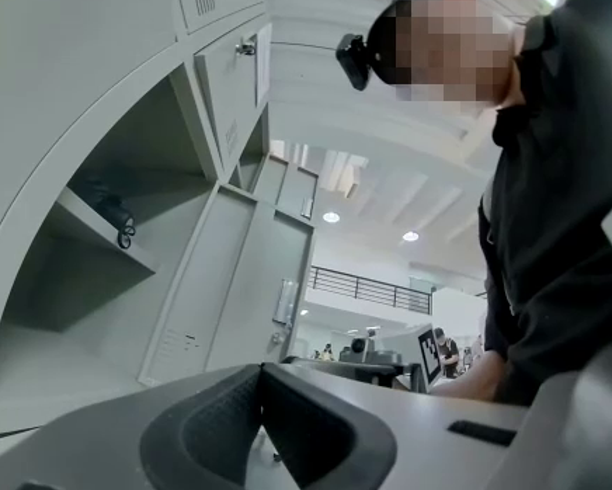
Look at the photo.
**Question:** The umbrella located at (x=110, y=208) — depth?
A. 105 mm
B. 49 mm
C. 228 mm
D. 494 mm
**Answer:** C. 228 mm

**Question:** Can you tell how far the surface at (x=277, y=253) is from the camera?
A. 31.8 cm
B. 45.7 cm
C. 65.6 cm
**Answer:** B. 45.7 cm

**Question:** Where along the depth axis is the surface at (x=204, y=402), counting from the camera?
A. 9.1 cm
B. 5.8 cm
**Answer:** B. 5.8 cm

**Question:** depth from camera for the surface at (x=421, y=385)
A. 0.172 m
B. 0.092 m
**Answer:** A. 0.172 m

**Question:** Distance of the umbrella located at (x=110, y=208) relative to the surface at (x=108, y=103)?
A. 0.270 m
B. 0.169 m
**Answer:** B. 0.169 m

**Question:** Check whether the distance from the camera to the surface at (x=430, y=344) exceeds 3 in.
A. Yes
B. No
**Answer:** A. Yes

